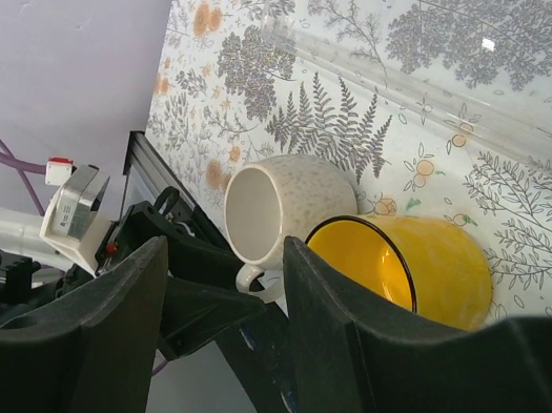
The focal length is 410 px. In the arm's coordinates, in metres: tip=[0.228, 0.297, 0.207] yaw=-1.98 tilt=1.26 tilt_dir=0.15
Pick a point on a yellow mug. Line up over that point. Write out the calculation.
Yellow mug: pixel (421, 262)
Spot straight below the gripper: (496, 233)
Offset right in the picture ≈ -0.003 m
Offset up in the picture ≈ -0.013 m
Picture right, in the arm's axes = (cos(yaw), sin(yaw)) = (cos(-1.98), sin(-1.98)) = (-0.398, -0.917)
Picture up, in the arm's axes = (-sin(yaw), cos(yaw)) = (0.917, -0.398)
Move = offset right × picture right + offset up × picture up = -0.003 × (-0.398, -0.917) + (-0.013) × (0.917, -0.398) = (-0.011, 0.008) m
New position = tip + move = (0.228, 0.297) + (-0.011, 0.008) = (0.217, 0.305) m
Distance to move = √((-0.011)² + 0.008²) = 0.014 m
Lined up before the move (within 0.02 m)? 0.014 < 0.02, so yes
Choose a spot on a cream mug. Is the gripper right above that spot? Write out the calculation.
Cream mug: pixel (289, 209)
Spot straight below the gripper: (496, 233)
Offset right in the picture ≈ -0.095 m
Offset up in the picture ≈ 0.015 m
Picture right, in the arm's axes = (cos(yaw), sin(yaw)) = (cos(-1.98), sin(-1.98)) = (-0.398, -0.917)
Picture up, in the arm's axes = (-sin(yaw), cos(yaw)) = (0.917, -0.398)
Move = offset right × picture right + offset up × picture up = -0.095 × (-0.398, -0.917) + 0.015 × (0.917, -0.398) = (0.052, 0.081) m
New position = tip + move = (0.228, 0.297) + (0.052, 0.081) = (0.280, 0.378) m
Distance to move = √(0.052² + 0.081²) = 0.096 m
Lined up (within 0.02 m)? 0.096 ≥ 0.02, so no
